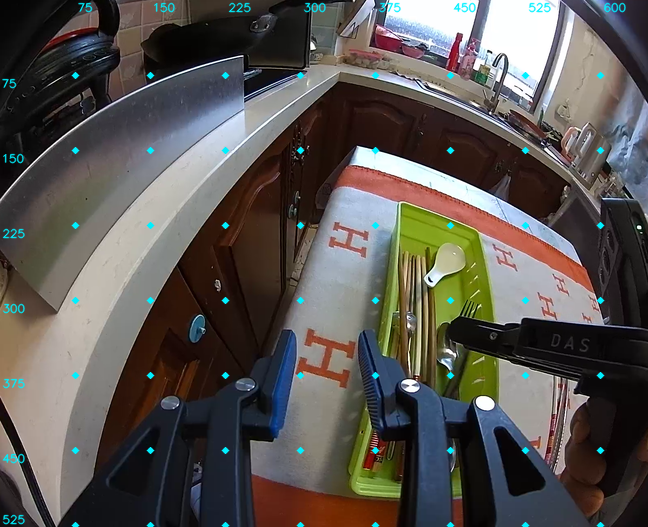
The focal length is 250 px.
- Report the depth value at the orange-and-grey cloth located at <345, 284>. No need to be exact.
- approx. 265 mm
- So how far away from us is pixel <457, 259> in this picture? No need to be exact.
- approx. 291 mm
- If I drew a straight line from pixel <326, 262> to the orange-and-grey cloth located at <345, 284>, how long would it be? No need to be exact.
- approx. 34 mm
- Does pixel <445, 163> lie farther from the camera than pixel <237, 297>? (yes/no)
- yes
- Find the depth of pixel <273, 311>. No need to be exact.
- approx. 728 mm
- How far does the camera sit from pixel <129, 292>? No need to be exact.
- approx. 127 mm
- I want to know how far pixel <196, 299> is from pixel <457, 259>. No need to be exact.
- approx. 327 mm
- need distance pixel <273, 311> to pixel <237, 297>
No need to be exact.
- approx. 323 mm
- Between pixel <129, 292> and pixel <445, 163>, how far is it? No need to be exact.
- approx. 1029 mm
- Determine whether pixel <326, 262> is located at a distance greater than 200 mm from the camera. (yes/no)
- yes
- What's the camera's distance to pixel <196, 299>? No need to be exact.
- approx. 269 mm
